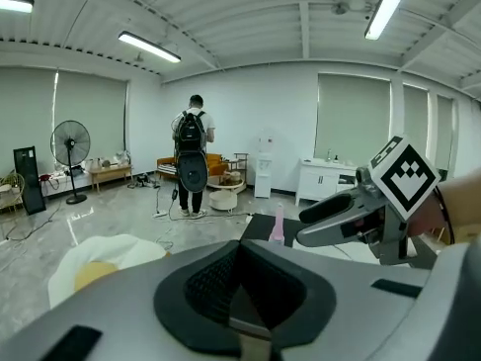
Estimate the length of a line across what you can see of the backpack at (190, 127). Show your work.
True span ≈ 38.3 cm
Edges: (190, 113), (190, 150)
Apparent span = 150 - 113 = 37 px
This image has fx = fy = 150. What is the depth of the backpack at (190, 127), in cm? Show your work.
Distance from the camera = focal length · true span / apparent span = 150 · 38.3 / 37 = 155.3 cm
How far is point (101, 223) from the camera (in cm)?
151.2
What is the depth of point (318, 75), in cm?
241.8
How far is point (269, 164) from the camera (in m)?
2.670
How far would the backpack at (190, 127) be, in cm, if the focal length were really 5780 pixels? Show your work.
Distance from the camera = focal length · true span / apparent span = 5780 · 38.3 / 37 = 5983.1 cm
